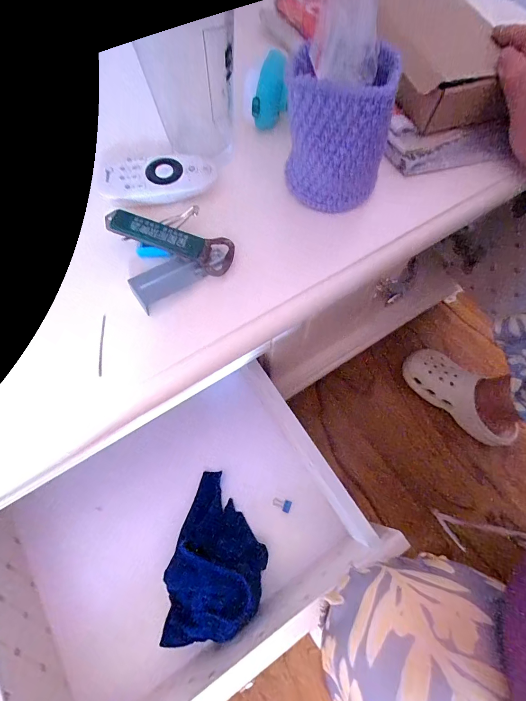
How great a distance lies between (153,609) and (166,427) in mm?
241

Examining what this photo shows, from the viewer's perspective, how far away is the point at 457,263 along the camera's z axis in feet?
1.958

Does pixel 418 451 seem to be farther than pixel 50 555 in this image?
Yes

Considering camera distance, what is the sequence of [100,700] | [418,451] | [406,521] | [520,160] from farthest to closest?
[418,451] > [406,521] > [100,700] > [520,160]

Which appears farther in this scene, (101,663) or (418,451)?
(418,451)

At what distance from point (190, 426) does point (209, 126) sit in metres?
0.370

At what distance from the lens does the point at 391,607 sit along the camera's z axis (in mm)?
223

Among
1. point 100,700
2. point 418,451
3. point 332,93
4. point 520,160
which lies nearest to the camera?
point 332,93

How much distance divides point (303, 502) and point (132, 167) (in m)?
0.453

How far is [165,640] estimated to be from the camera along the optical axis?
416 mm

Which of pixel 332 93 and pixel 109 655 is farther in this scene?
pixel 109 655

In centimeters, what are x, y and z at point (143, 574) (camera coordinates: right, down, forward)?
(-16.7, 31.5, 47.5)

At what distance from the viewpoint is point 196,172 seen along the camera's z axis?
1.008ft

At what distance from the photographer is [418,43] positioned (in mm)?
291

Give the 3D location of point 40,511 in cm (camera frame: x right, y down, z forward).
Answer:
(-30.3, 21.9, 46.0)

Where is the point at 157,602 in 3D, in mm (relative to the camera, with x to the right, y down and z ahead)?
(-144, 346, 463)

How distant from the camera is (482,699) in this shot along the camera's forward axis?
189 millimetres

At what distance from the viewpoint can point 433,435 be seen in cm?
69.9

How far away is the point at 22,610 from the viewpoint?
40.6 cm

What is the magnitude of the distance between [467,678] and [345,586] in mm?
92

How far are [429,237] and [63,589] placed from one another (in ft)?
2.005

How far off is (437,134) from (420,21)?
10.1 cm

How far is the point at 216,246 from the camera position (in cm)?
28.9
